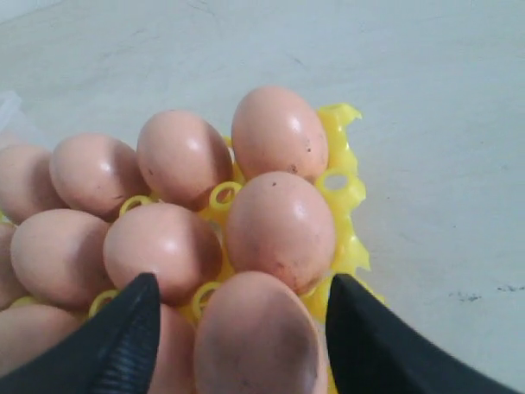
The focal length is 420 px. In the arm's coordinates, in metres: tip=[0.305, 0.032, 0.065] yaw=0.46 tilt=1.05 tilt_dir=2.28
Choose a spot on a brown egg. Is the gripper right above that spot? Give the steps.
Brown egg: at (256, 355)
Spot straight below the gripper: (252, 308)
Offset right in the picture ≈ 0.000 m
Offset up in the picture ≈ -0.013 m
Picture right, in the arm's axes = (cos(yaw), sin(yaw)) = (cos(0.46), sin(0.46)) = (0.896, 0.444)
Picture up, in the arm's axes = (-sin(yaw), cos(yaw)) = (-0.444, 0.896)
Move = offset right × picture right + offset up × picture up = 0.000 × (0.896, 0.444) + (-0.013) × (-0.444, 0.896) = (0.006, -0.012) m
New position = tip + move = (0.305, 0.032) + (0.006, -0.012) = (0.311, 0.020) m
Length of the move = √(0.006² + (-0.012)²) = 0.013 m
Lined up (within 0.02 m)? 0.013 < 0.02, so yes
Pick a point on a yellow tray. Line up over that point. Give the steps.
Yellow tray: at (344, 186)
Spot straight below the gripper: (252, 308)
Offset right in the picture ≈ 0.028 m
Offset up in the picture ≈ 0.061 m
Picture right, in the arm's axes = (cos(yaw), sin(yaw)) = (cos(0.46), sin(0.46)) = (0.896, 0.444)
Picture up, in the arm's axes = (-sin(yaw), cos(yaw)) = (-0.444, 0.896)
Move = offset right × picture right + offset up × picture up = 0.028 × (0.896, 0.444) + 0.061 × (-0.444, 0.896) = (-0.002, 0.067) m
New position = tip + move = (0.305, 0.032) + (-0.002, 0.067) = (0.303, 0.099) m
Length of the move = √((-0.002)² + 0.067²) = 0.067 m
Lined up already (within 0.02 m)? 0.067 ≥ 0.02, so no
